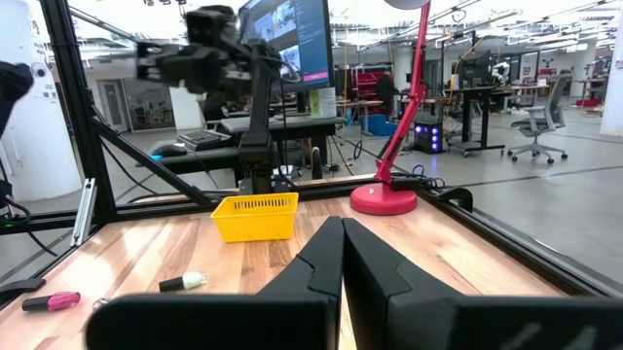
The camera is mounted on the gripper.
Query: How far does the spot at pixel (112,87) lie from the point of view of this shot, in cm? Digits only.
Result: 449.9
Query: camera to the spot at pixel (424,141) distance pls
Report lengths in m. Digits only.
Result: 5.041
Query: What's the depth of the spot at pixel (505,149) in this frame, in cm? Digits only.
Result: 455.7
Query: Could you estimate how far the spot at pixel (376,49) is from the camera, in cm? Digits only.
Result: 516.2
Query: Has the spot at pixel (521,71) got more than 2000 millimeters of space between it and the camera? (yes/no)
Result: yes
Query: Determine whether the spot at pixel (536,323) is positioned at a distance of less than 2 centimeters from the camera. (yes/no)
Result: no
